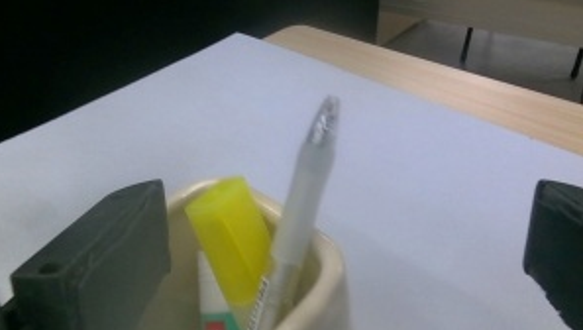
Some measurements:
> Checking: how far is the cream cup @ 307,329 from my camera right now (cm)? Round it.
12
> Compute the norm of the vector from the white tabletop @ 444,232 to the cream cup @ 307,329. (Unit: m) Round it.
0.18
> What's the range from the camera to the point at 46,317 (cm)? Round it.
6
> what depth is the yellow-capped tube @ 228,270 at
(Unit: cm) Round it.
15
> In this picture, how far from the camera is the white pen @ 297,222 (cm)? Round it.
15
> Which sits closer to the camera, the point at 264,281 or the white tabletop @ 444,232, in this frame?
point at 264,281
